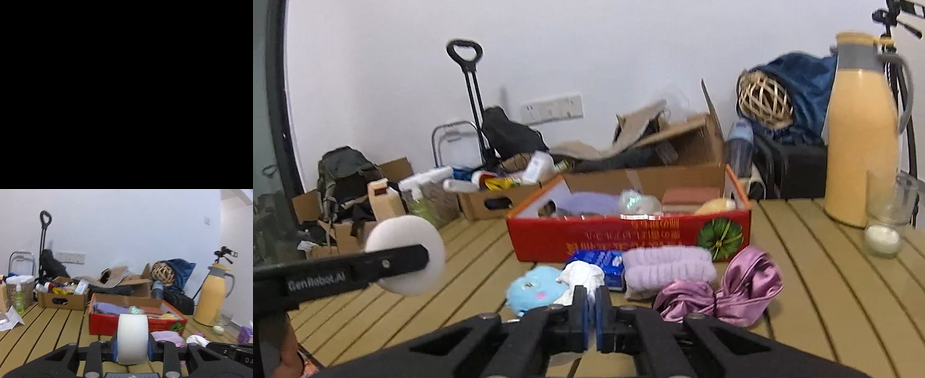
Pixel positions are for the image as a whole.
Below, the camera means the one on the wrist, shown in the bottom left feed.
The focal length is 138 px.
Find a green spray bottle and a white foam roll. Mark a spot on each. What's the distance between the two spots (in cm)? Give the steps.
Green spray bottle: at (19, 301), depth ≈ 38.8 cm
White foam roll: at (132, 338), depth ≈ 12.6 cm
Difference in the image plane ≈ 42.9 cm
Depth difference = 38.8 - 12.6 = 26.2 cm
Distance = √(difference in the image plane² + depth difference²) = √(42.9² + 26.2²) = 50.3 cm
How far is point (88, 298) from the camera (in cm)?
66.2
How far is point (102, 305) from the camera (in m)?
0.54
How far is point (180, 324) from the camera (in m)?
0.44
